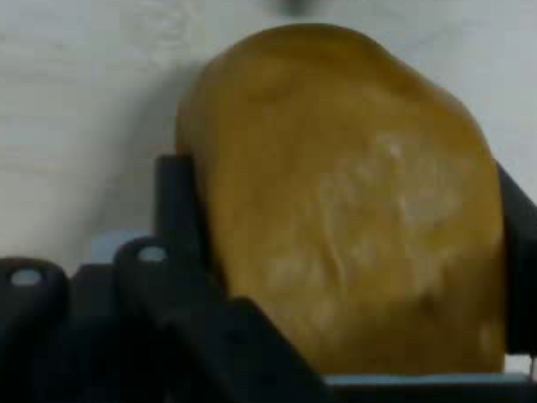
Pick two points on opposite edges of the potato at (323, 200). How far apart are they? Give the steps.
Physical span ≈ 4.3 cm
Opposite edges: (205, 204), (500, 195)
Span in pixels = √((500 - 205)² + (204 - 195)²) = 295 px
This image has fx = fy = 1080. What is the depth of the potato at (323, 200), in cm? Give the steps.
Distance from the camera = focal length · physical span / span in pixels = 1080 · 4.3 / 295 = 15.7 cm
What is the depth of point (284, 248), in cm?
15.3
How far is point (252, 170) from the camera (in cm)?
16.2
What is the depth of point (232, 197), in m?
0.16
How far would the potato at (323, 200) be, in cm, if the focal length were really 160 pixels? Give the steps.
Distance from the camera = focal length · physical span / span in pixels = 160 · 4.3 / 295 = 2.3 cm
